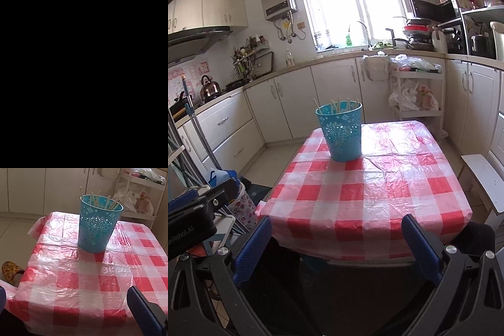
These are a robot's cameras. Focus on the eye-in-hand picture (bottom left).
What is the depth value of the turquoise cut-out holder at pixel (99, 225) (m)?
0.424 meters
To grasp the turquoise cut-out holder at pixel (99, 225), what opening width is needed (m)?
0.112 meters
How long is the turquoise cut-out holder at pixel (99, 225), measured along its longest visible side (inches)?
7.7 inches
